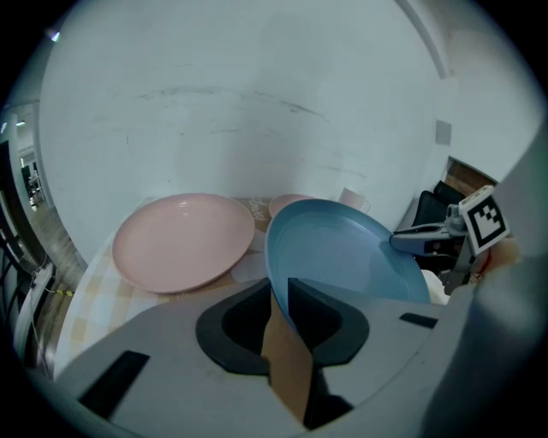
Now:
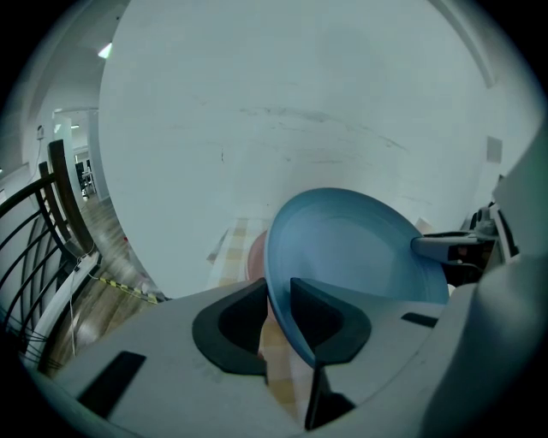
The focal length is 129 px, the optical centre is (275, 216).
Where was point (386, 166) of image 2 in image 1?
[293, 132]
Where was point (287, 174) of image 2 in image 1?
[180, 148]
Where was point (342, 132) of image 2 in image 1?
[232, 100]
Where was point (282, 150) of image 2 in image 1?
[173, 126]
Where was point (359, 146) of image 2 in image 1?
[254, 113]
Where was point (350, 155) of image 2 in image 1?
[245, 122]
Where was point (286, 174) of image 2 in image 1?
[180, 149]
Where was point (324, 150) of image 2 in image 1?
[214, 120]
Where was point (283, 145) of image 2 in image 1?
[174, 121]
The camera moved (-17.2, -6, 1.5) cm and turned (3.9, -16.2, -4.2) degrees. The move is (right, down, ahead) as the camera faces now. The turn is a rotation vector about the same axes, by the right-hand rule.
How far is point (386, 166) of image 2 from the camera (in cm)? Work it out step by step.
In image 1: (293, 132)
Lens distortion: too large to triangulate
Depth by eye ≈ 30.0 cm
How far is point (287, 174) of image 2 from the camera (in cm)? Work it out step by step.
In image 1: (180, 148)
Lens distortion: too large to triangulate
Depth by eye ≈ 31.3 cm
